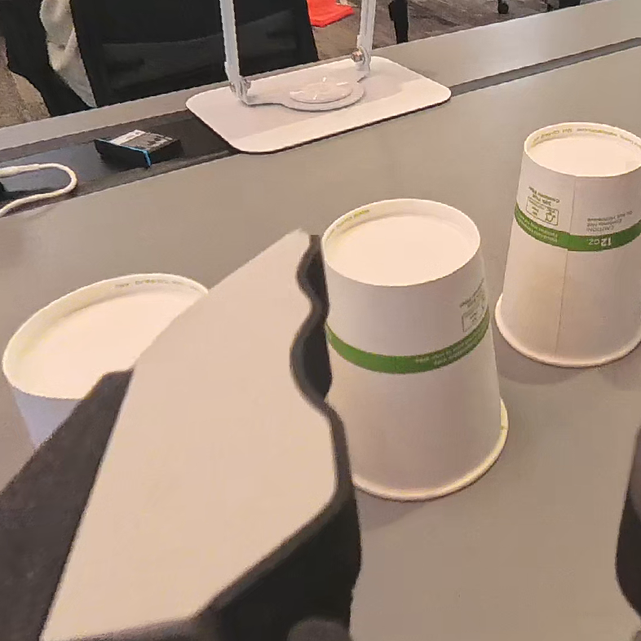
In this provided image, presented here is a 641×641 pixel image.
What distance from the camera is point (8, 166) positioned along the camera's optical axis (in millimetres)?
622

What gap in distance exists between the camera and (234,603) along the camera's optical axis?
0.223 feet

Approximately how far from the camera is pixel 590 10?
845 millimetres

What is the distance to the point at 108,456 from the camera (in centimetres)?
8.7

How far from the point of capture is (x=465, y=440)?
285 mm

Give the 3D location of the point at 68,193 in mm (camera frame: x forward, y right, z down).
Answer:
(570, -179, -100)

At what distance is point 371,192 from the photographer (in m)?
0.52

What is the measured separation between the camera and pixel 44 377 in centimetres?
23.1

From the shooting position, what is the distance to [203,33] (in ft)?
4.64

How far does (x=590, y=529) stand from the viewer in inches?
10.43
